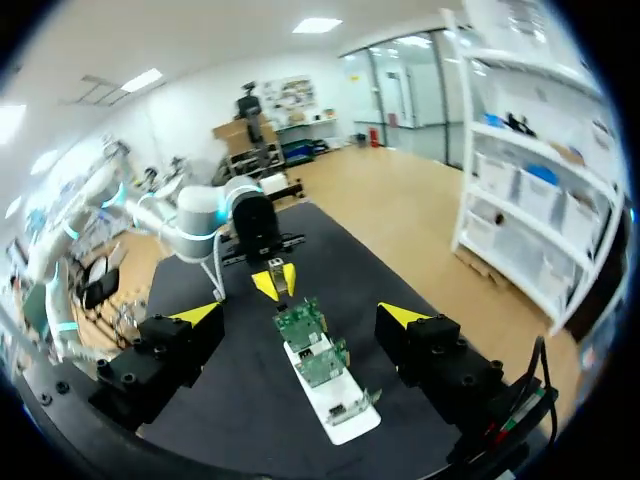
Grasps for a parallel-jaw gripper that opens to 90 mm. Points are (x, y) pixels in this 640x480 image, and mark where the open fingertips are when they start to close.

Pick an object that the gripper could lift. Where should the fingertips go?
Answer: [[292, 370], [353, 351]]

